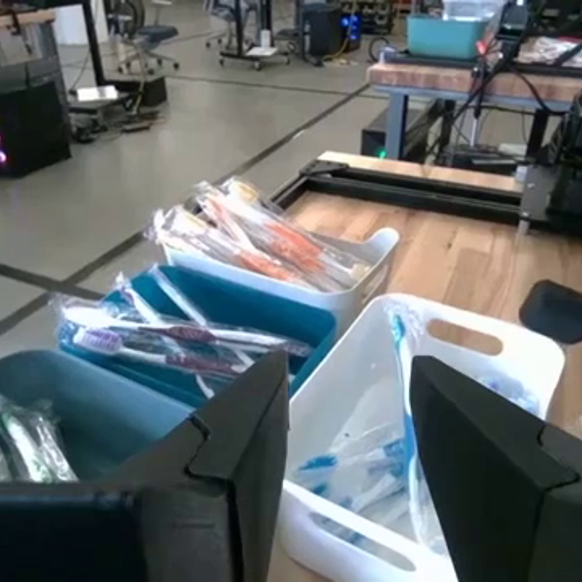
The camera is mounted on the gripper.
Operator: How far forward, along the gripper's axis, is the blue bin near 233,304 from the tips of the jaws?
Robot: 32.2 centimetres
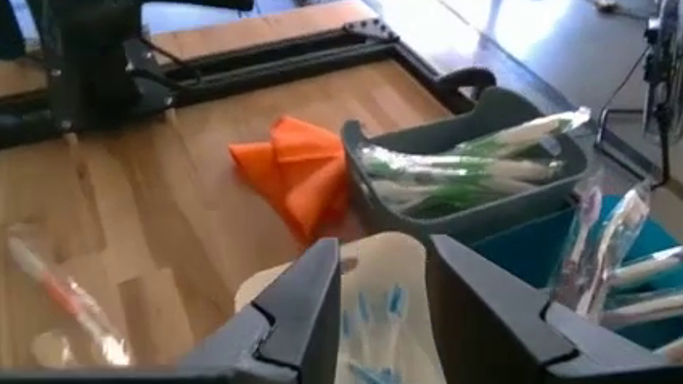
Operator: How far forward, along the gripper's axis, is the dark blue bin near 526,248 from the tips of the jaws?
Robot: 27.7 centimetres
